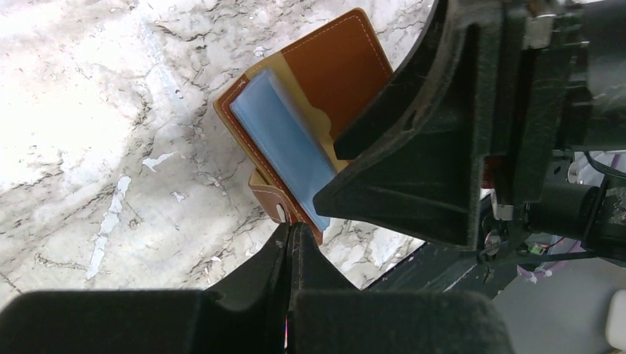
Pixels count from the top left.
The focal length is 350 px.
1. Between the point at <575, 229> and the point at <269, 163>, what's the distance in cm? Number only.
35.1
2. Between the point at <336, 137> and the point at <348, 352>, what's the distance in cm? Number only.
18.6
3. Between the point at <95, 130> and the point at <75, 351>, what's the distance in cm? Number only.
19.4
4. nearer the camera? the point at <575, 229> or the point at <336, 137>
point at <336, 137>
